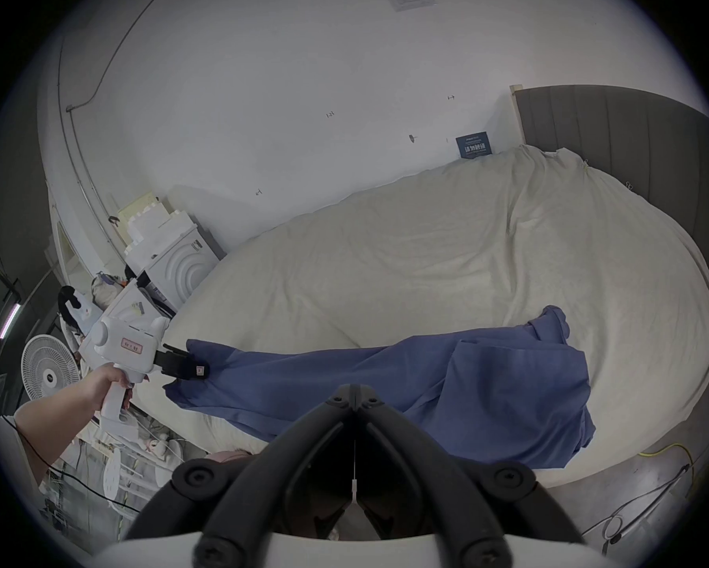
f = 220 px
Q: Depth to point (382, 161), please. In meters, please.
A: 1.072 meters
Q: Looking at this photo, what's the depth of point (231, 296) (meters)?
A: 0.752 meters
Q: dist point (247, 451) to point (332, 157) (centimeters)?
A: 127.1 centimeters
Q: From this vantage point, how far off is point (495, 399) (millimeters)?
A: 181 millimeters
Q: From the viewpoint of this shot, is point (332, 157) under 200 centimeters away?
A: yes
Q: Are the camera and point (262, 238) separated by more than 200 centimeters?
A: no
